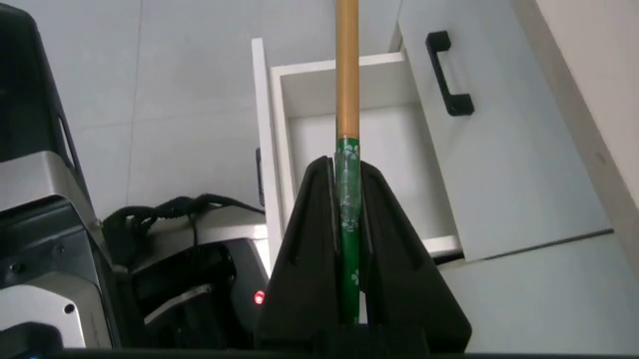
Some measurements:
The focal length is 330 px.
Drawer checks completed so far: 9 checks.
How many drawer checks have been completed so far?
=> 9 checks.
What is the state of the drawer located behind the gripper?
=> Open and empty.
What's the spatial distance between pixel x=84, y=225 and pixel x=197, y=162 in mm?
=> My estimate is 741 millimeters.
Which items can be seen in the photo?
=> The photo shows a black gripper, a tan and green stick, a white cabinet with a drawer, a black handle, a black cable and some dark and silver equipment.
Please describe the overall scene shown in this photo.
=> A black gripper holds a slender stick that is part tan and part green. Beyond it is a white cabinet with a pulled-out, empty drawer, standing on a pale tiled floor. Dark and silver equipment with a black cable and a small red light is visible at the lower left.
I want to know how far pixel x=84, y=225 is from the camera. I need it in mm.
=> Roughly 327 millimeters.
